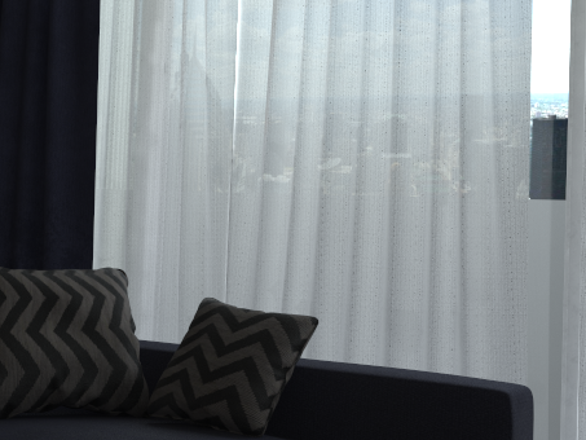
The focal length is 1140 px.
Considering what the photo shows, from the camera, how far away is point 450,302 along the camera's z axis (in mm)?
3733

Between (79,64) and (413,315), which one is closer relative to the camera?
(413,315)

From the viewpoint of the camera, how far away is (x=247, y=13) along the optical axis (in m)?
4.12

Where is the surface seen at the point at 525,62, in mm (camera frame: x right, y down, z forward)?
(730, -494, 3590)

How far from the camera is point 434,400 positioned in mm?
3024

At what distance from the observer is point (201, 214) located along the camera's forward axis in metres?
4.23

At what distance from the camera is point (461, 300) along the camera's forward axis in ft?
12.0

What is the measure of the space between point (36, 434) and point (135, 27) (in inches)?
75.1

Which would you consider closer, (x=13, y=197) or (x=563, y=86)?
(x=563, y=86)

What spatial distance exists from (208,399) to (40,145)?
1.82 meters

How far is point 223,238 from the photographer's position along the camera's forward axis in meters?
4.15

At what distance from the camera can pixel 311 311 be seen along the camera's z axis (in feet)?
12.9

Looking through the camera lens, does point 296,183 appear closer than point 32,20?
Yes

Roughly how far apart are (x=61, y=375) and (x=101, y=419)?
0.56ft

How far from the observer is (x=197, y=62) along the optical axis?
4241 mm

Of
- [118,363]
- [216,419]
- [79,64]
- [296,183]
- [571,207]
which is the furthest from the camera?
[79,64]

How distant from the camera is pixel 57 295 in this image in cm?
336

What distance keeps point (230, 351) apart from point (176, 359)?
0.18 meters

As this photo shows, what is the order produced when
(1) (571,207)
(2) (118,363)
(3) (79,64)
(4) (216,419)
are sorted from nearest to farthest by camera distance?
(4) (216,419)
(2) (118,363)
(1) (571,207)
(3) (79,64)

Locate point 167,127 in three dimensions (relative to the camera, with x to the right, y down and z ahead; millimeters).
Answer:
(-474, -349, 4284)

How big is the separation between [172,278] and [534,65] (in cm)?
154

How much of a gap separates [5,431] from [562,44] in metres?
2.06

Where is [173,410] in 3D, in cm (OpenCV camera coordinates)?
(-33, 53, 319)
